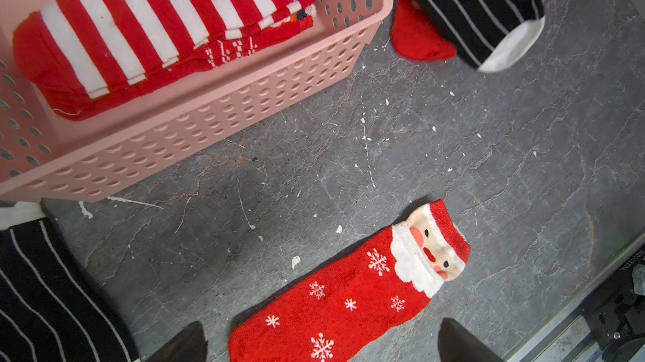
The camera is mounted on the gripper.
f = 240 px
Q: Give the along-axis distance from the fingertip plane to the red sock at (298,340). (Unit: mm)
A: 74 mm
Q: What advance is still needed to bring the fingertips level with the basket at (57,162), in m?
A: 0.063 m
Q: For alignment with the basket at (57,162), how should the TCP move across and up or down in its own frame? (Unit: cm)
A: left 14.5 cm, up 4.8 cm
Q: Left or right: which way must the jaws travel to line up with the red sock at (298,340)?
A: left
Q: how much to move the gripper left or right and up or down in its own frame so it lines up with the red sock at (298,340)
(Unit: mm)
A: left 21 mm, down 110 mm
